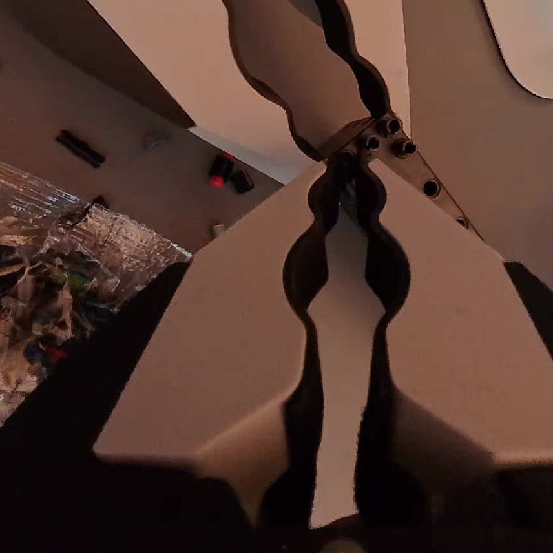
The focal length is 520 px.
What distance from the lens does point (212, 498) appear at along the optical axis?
0.208 ft

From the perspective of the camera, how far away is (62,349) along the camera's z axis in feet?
0.580

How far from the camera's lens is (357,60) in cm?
14.4

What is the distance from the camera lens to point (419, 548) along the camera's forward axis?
5.3 cm

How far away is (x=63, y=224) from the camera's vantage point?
187mm

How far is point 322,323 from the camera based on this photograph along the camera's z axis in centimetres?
21.5

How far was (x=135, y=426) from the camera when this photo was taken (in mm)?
73

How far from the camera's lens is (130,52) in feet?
0.403
